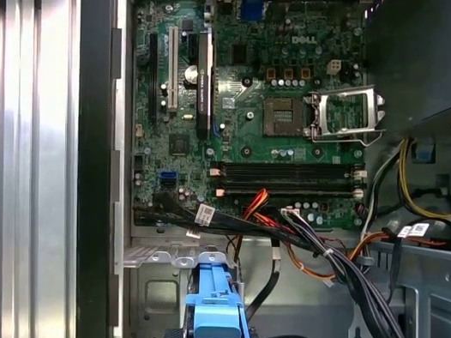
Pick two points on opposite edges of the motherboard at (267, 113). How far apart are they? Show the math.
True size ≈ 24.2 cm
Edges: (134, 109), (366, 116)
Apparent size = √((366 - 134)² + (116 - 109)²) = 232 px
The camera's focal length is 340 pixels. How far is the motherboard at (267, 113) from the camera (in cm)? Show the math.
Distance = focal length × true size / apparent size = 340 × 24.2 / 232 = 35.5 cm
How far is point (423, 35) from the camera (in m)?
0.278
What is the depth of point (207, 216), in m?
0.287
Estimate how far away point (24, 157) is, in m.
0.378
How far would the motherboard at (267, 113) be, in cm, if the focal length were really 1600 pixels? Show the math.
Distance = focal length × true size / apparent size = 1600 × 24.2 / 232 = 166.9 cm
